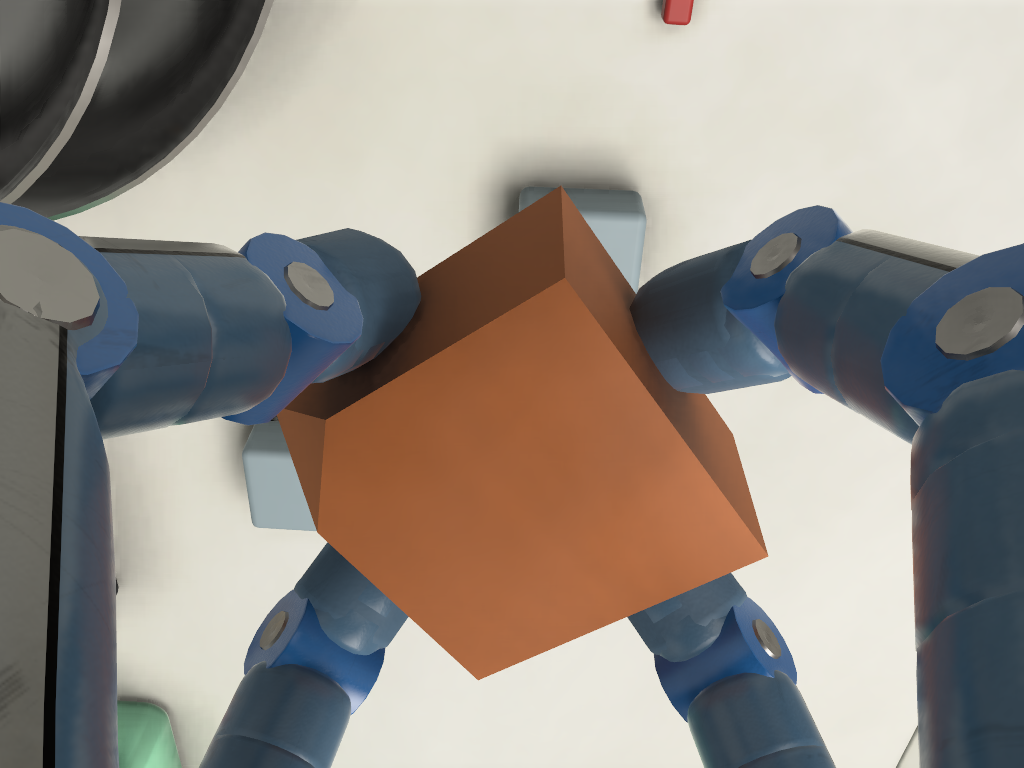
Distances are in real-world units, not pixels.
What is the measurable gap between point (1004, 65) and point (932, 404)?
325mm

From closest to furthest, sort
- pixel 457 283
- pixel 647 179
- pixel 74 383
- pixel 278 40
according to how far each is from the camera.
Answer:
pixel 74 383 < pixel 457 283 < pixel 278 40 < pixel 647 179

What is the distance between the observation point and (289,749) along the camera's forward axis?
0.412ft

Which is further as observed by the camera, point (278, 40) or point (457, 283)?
point (278, 40)

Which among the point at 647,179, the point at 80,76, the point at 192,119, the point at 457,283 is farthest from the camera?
the point at 647,179

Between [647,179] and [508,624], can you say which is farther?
[647,179]

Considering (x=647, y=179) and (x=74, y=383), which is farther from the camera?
(x=647, y=179)

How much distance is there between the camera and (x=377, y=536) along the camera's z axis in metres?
0.122

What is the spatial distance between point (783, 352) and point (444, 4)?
26.9cm

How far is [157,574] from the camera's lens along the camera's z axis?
1.626 ft

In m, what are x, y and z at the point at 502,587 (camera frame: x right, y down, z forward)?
(-0.001, 0.029, 0.127)

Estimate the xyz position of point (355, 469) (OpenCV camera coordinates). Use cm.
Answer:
(-2.1, 1.1, 11.6)

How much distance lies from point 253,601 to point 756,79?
383mm

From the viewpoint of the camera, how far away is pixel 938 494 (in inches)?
2.46

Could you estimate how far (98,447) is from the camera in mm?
64

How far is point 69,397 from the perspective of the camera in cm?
6.3

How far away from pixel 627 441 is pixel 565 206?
33 millimetres

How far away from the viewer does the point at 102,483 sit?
6.3 centimetres

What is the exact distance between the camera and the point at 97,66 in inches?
7.68

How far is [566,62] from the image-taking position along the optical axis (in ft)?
1.091

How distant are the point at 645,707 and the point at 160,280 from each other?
53.0 cm

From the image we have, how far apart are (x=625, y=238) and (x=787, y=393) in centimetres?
12.8

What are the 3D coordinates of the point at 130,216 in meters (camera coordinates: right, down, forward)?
(-0.162, -0.071, 0.373)
